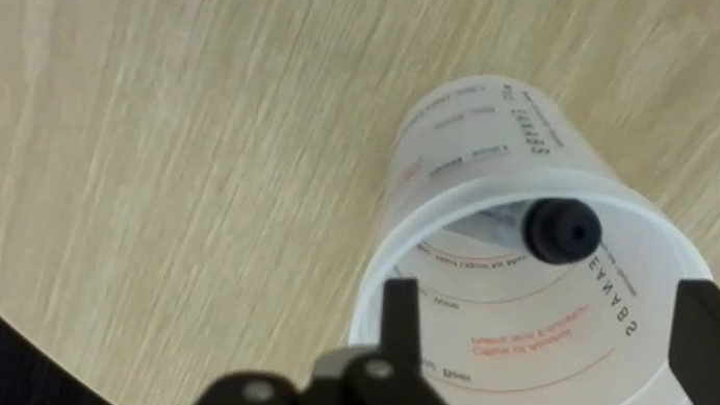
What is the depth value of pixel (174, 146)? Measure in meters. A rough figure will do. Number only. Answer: 0.27
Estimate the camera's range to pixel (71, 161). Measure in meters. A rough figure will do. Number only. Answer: 0.28
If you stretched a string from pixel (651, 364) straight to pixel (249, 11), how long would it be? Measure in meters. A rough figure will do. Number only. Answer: 0.16
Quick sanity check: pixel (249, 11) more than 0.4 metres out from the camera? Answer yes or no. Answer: no
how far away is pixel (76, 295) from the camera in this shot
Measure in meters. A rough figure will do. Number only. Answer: 0.30
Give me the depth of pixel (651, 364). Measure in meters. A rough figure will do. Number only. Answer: 0.20
